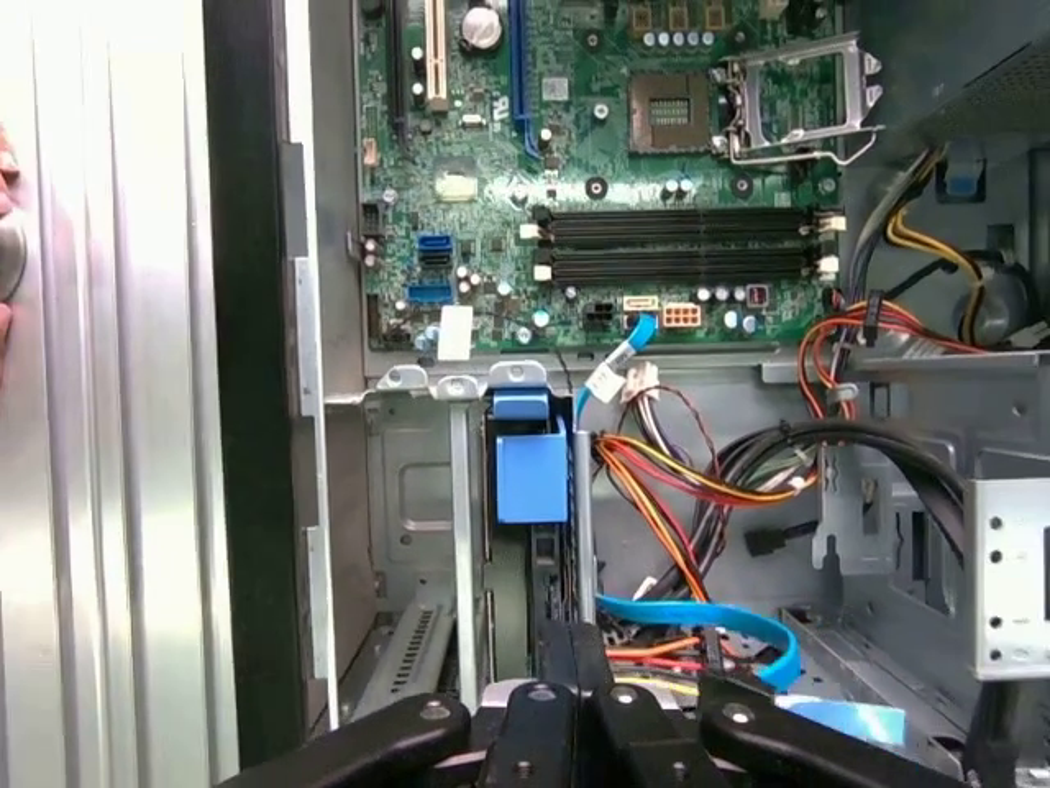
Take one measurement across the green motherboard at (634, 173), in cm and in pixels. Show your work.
Real span ≈ 24.5 cm
Edge pixels: (362, 176), (836, 171)
Span in pixels = √((836 − 362)² + (176 − 171)²) = 474 px
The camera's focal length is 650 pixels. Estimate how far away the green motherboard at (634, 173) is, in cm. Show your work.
Distance from the camera = focal length × real span / span in pixels = 650 × 24.5 / 474 = 33.6 cm
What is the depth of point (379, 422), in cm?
35.2
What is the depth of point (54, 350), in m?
0.35
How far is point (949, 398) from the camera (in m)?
0.25
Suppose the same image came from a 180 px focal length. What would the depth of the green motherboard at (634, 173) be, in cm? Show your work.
Distance from the camera = focal length × real span / span in pixels = 180 × 24.5 / 474 = 9.3 cm
